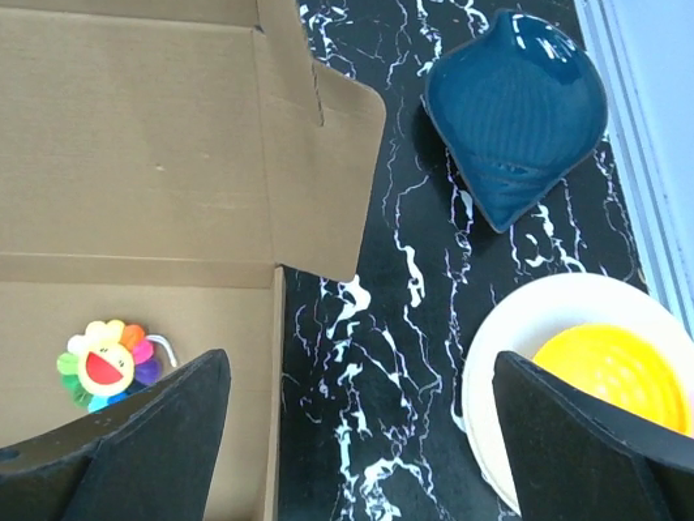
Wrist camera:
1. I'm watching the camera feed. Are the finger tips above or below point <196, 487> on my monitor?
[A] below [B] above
B
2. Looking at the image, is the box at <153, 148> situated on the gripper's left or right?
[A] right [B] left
B
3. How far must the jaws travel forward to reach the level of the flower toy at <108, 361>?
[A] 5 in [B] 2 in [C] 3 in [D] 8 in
A
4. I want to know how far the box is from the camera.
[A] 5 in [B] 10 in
B
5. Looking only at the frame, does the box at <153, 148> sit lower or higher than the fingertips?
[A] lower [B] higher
B
